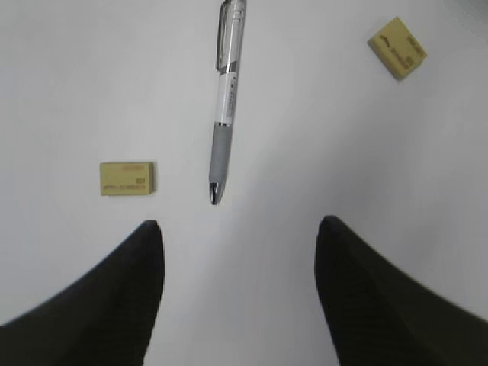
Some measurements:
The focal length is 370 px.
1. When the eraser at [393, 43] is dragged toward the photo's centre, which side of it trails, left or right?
Right.
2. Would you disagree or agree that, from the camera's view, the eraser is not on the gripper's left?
Agree.
